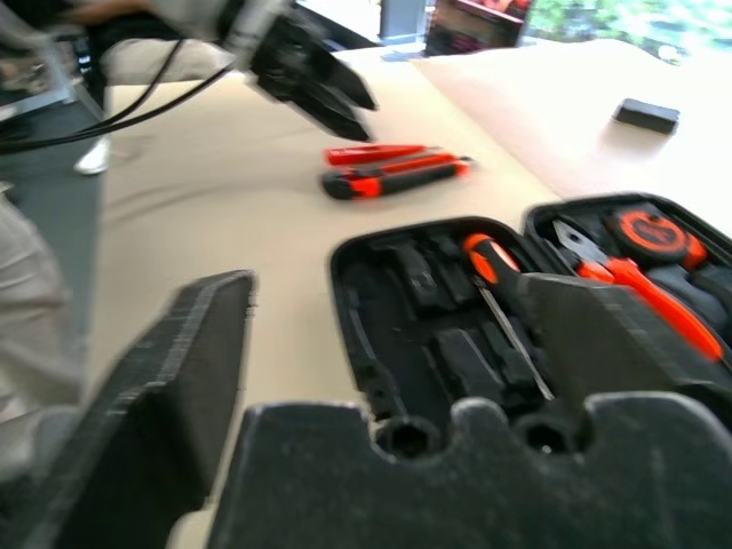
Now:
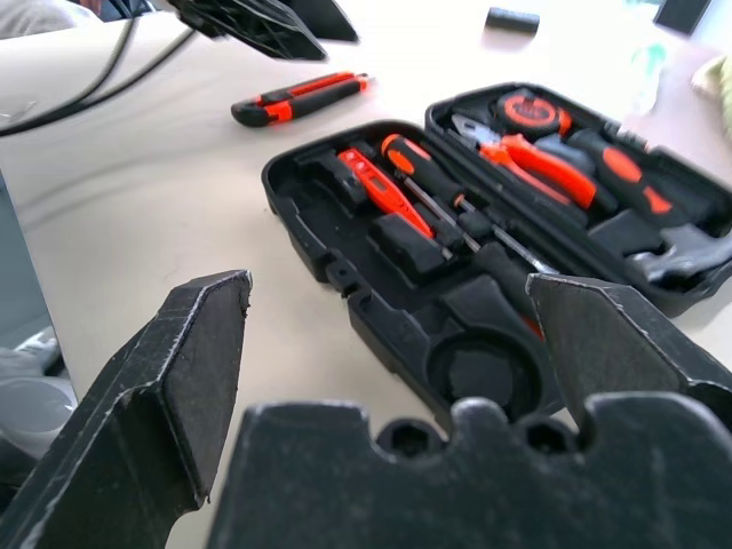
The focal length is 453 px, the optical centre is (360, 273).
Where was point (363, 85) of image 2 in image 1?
[462, 169]
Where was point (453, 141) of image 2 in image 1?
[549, 253]
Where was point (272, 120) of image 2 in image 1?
[358, 195]
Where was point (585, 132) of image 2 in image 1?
[720, 271]
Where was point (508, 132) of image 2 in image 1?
[618, 254]
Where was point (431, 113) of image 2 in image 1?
[532, 216]
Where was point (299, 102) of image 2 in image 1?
[389, 180]
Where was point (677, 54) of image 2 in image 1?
out of view
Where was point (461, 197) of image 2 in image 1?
hidden
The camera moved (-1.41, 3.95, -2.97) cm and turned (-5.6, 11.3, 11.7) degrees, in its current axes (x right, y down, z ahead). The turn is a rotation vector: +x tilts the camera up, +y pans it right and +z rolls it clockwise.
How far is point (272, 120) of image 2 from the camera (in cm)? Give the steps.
Same point in image 1: (358, 195)
Lens distortion: small
Without the rotation = (358, 195) rotated by (5.6, -11.3, -11.7) degrees = (246, 158)
Disparity in y = 158 - 120 = 38 px
Pixels from centre = 158 - 273 = -115 px
Depth = (focal length · move down - pixels from centre · move ahead) / disparity = (453 · 3.95 - (-115) · (-2.97)) / 38 = (1789.35 - 341.55) / 38 = 1447.8 / 38 = 38.1 cm
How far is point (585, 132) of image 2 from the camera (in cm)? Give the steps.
Same point in image 1: (720, 271)
Lens distortion: small
Without the rotation = (720, 271) rotated by (5.6, -11.3, -11.7) degrees = (585, 173)
Disparity in y = 173 - 132 = 41 px
Pixels from centre = 173 - 273 = -100 px
Depth = (focal length · move down - pixels from centre · move ahead) / disparity = (453 · 3.95 - (-100) · (-2.97)) / 41 = (1789.35 - 297) / 41 = 1492.35 / 41 = 36.4 cm
